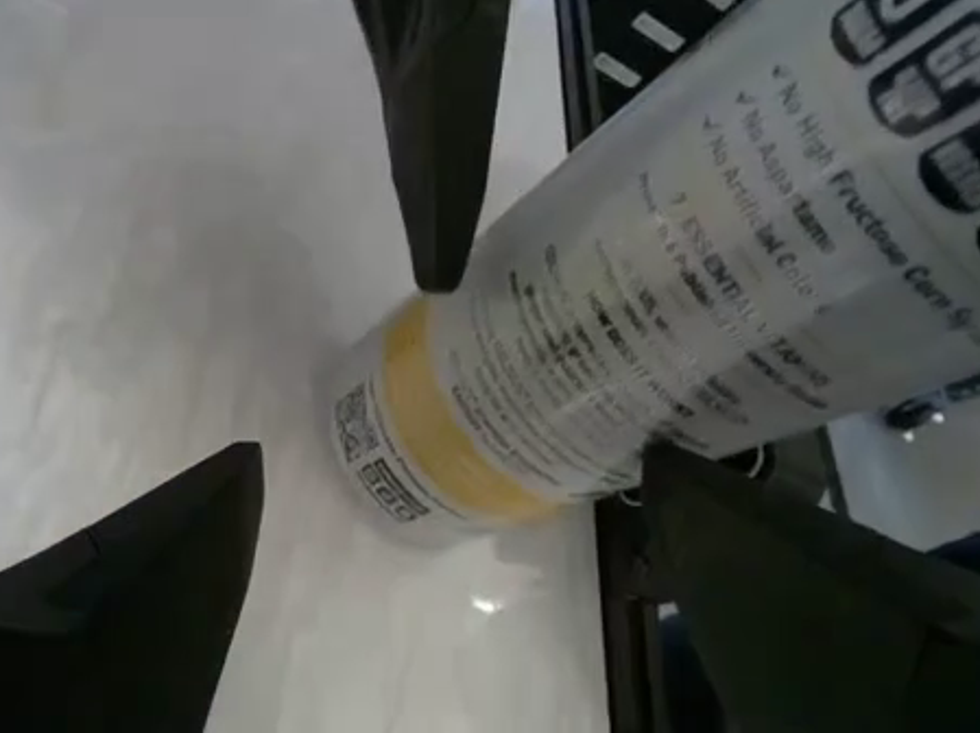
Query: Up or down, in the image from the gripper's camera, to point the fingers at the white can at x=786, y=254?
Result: Head up to aim at the white can.
